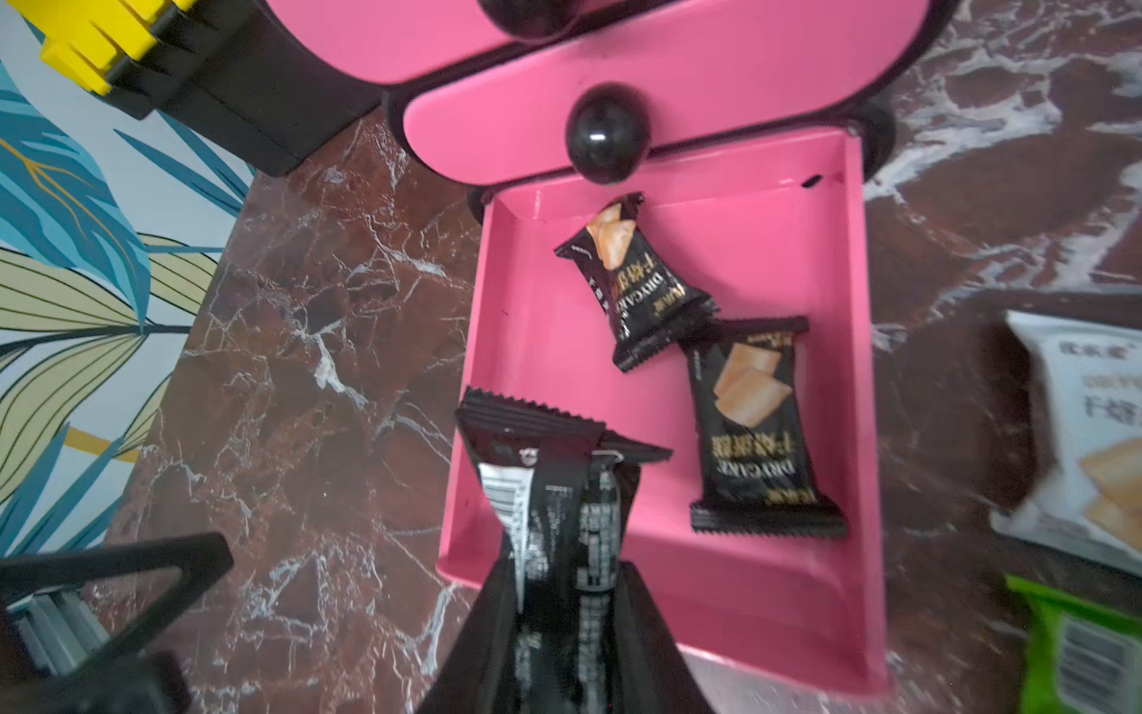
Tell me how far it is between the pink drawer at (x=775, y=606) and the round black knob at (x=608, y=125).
About 0.18 metres
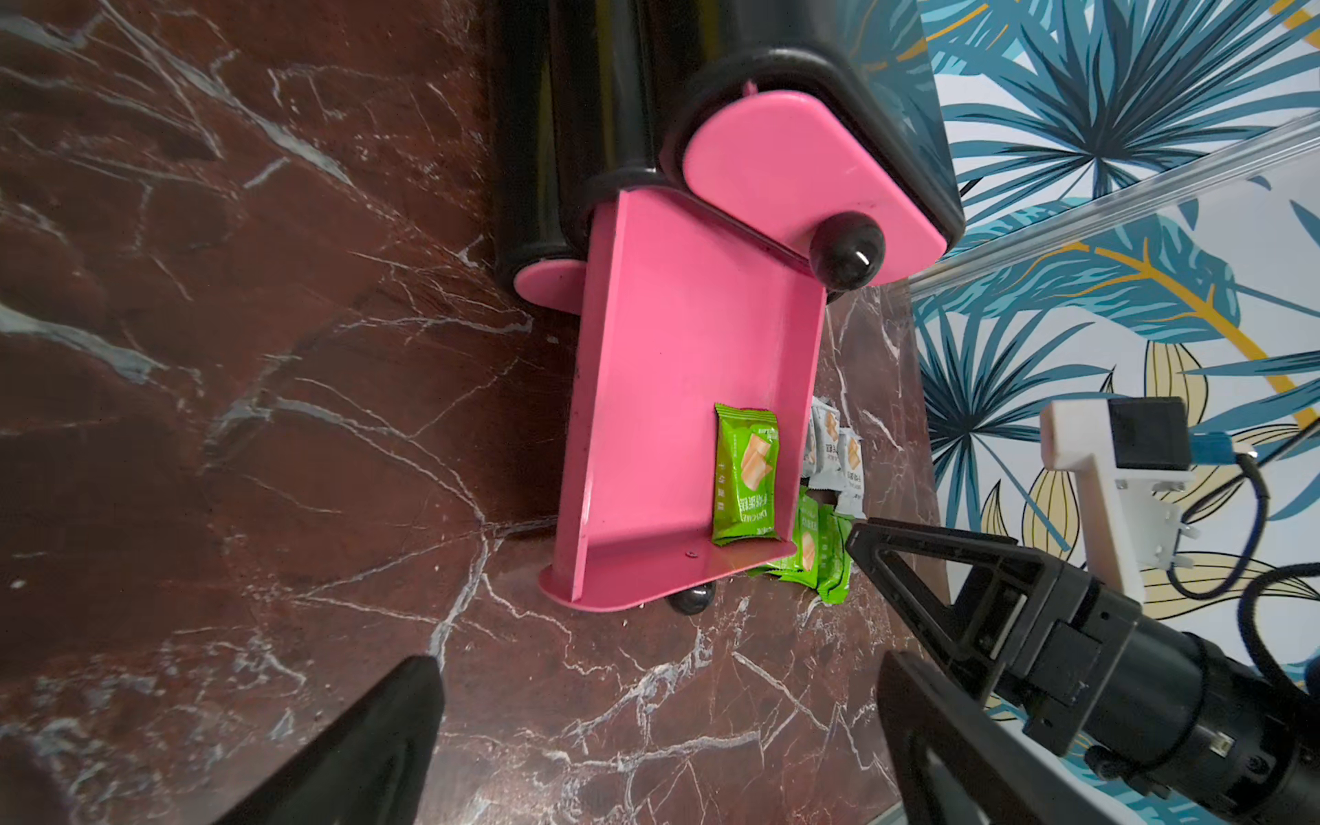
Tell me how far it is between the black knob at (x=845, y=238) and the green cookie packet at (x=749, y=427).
About 0.12 metres
